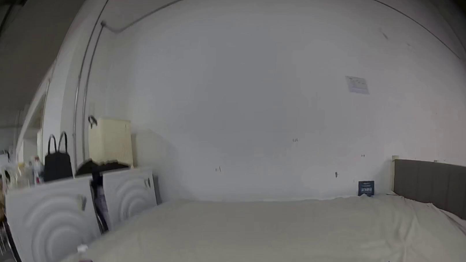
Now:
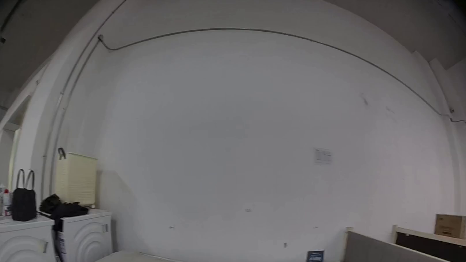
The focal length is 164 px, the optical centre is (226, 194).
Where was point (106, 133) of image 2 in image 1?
[133, 97]
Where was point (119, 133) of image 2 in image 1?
[147, 93]
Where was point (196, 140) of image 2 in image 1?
[230, 79]
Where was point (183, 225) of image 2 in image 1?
[230, 164]
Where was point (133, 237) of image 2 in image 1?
[178, 188]
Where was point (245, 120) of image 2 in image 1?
[274, 55]
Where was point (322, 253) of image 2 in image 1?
[372, 183]
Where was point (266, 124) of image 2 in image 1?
[296, 57]
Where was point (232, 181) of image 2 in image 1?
[274, 112]
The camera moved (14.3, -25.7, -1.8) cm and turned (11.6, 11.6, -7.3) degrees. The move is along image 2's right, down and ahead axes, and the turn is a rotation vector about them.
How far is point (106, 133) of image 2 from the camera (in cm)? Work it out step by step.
Same point in image 1: (133, 97)
Lens distortion: too large to triangulate
Estimated depth ≈ 145.2 cm
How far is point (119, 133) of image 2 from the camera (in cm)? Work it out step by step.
Same point in image 1: (147, 93)
Lens distortion: too large to triangulate
Estimated depth ≈ 143.8 cm
